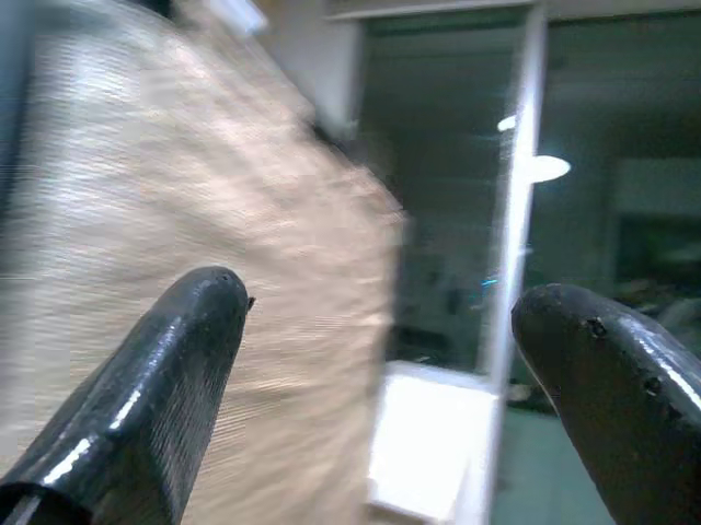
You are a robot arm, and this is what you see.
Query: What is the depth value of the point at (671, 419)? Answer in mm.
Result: About 60 millimetres from the camera.
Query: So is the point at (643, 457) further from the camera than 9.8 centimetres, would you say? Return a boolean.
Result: false
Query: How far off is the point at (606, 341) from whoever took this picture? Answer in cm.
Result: Maybe 7 centimetres.
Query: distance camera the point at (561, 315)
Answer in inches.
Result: The depth is 3 inches.
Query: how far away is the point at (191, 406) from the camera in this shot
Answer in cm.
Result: 7 centimetres from the camera.
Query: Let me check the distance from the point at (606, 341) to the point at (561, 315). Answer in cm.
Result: About 1 centimetre.
